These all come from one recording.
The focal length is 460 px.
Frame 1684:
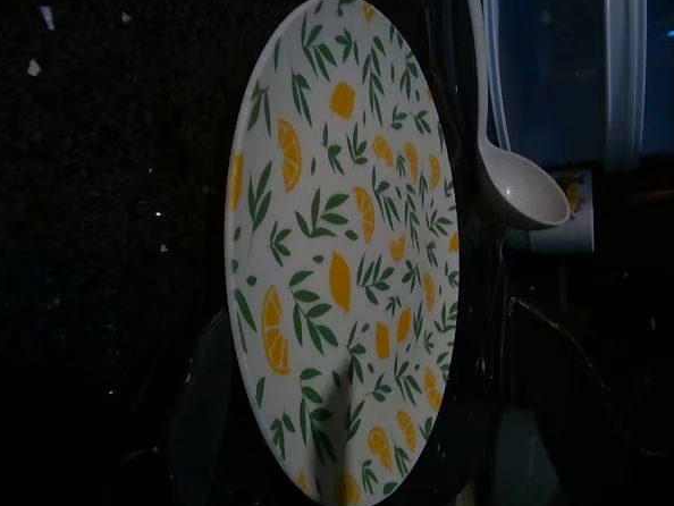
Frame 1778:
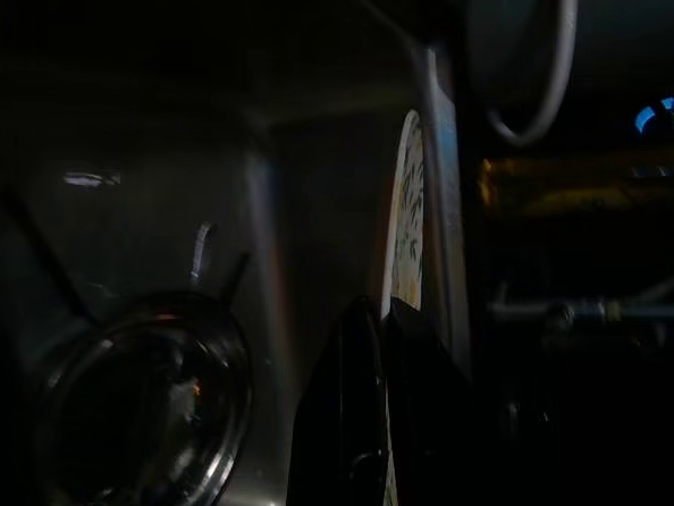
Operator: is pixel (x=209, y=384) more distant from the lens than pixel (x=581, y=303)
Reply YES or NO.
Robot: NO
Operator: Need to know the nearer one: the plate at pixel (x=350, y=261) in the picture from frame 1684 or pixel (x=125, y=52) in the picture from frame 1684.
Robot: Pixel (x=125, y=52) in the picture from frame 1684
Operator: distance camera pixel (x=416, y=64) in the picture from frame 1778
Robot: About 360 mm
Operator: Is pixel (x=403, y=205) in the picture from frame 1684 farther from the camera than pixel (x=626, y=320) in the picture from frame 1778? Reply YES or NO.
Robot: NO
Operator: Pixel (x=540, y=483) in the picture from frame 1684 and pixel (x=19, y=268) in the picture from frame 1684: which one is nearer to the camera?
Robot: Pixel (x=19, y=268) in the picture from frame 1684
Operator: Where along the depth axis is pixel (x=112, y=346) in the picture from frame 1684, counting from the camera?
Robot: About 86 mm
